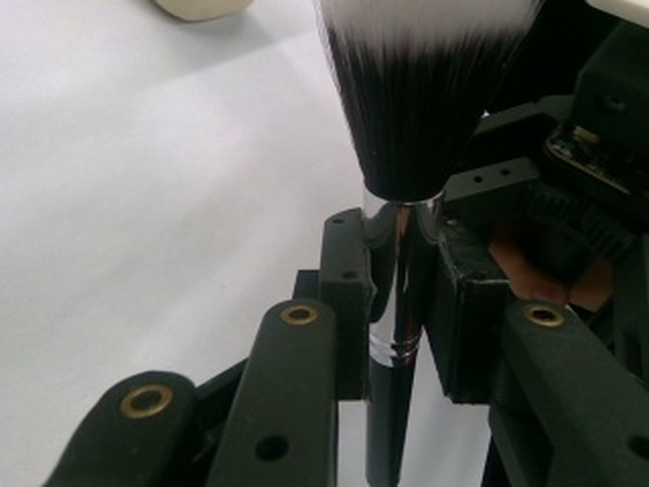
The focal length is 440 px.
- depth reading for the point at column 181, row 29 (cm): 27.1
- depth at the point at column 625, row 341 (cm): 11.1
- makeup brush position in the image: column 406, row 100
